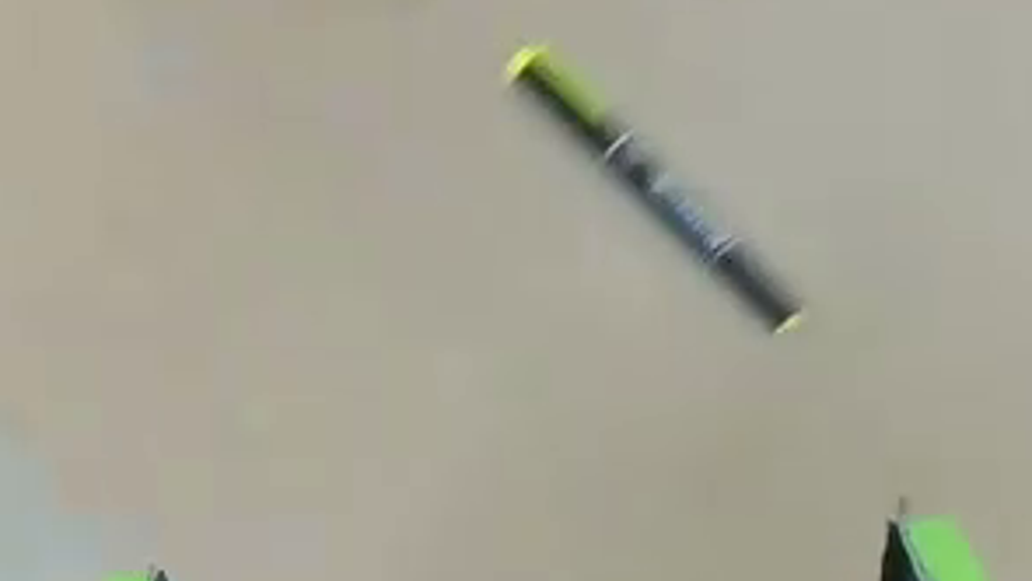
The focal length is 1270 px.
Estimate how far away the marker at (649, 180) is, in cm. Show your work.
Actual size ≈ 13.3 cm
Edges: (518, 54), (796, 321)
Size in the image = √((796 − 518)² + (321 − 54)²) = 385 px
Distance from the camera = focal length × actual size / size in the image = 1270 × 13.3 / 385 = 43.9 cm
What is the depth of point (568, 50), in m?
0.443
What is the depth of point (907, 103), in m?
0.411
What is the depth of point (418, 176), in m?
0.458
